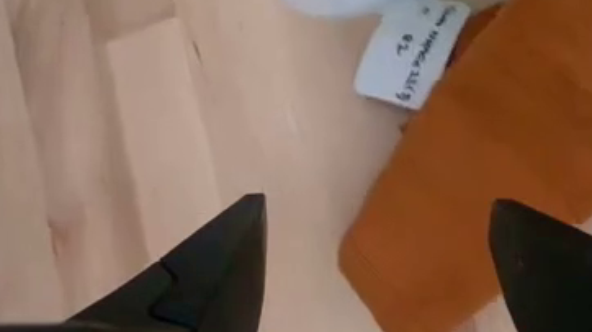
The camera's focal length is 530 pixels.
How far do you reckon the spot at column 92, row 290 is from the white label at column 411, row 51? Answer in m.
0.188 m

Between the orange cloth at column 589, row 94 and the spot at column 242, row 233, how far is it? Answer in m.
0.125 m

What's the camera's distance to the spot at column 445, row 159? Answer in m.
0.183 m

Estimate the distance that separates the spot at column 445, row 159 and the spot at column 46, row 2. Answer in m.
0.217 m

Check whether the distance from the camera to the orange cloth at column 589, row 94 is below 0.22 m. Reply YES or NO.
YES

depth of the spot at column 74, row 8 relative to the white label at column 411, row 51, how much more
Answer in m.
0.058 m

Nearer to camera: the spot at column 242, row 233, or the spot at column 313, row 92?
The spot at column 242, row 233

